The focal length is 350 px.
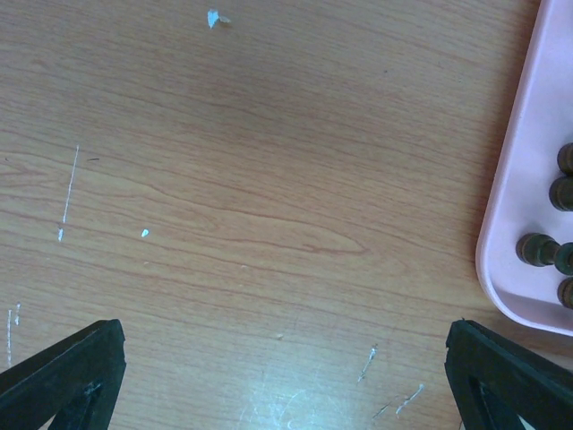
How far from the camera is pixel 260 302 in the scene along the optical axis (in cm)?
17.3

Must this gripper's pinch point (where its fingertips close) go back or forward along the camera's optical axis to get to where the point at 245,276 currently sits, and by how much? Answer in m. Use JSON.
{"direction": "forward", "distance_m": 0.076}

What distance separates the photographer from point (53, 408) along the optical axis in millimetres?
66

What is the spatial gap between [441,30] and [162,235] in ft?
0.551

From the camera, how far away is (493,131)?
173 mm

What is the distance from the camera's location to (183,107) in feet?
0.540

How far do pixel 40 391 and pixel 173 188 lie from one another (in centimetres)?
11.3

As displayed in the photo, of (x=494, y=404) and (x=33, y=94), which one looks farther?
(x=33, y=94)

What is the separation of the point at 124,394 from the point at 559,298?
0.225m

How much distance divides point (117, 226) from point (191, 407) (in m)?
0.097

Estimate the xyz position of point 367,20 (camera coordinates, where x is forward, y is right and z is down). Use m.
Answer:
(0.167, 0.041, -0.094)

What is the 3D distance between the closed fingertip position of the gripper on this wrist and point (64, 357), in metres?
0.052

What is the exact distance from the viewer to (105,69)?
16.2 centimetres

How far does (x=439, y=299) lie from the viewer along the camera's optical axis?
177mm

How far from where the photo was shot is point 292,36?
16.5 cm

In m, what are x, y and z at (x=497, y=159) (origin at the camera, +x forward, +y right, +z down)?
(0.174, 0.108, -0.029)

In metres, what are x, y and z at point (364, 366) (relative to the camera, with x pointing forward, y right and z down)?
(0.178, 0.042, 0.076)

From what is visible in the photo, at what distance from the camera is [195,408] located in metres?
0.175

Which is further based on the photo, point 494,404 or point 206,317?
point 206,317

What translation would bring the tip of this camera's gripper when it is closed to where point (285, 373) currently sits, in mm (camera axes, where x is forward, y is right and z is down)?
(80, 0, 44)

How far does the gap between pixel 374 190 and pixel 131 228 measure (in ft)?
0.391

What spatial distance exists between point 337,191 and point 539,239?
0.100 metres

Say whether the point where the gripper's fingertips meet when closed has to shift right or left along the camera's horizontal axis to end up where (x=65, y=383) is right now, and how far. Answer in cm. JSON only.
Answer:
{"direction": "left", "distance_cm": 4.5}

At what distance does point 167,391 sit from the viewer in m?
0.173
